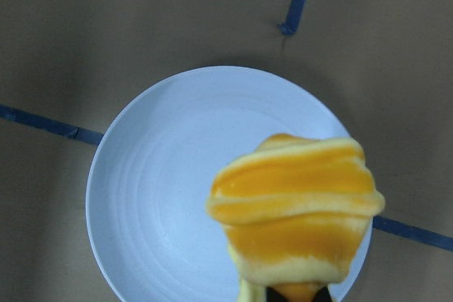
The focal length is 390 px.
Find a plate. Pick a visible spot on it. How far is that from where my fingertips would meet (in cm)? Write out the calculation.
Where the fingertips would meet: pixel (293, 291), depth ≈ 16.0 cm
Plate: pixel (160, 252), depth ≈ 29.7 cm
Forward = object depth - fingertip depth = 29.7 - 16.0 = 13.7 cm
Right of the fingertips ≈ -9.2 cm
Down from the fingertips ≈ 1.9 cm
Total distance = √(forward² + right² + down²) = √(13.7² + (-9.2)² + 1.9²) = 16.6 cm
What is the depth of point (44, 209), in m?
0.30
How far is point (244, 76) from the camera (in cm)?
26.6
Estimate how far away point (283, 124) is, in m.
0.28
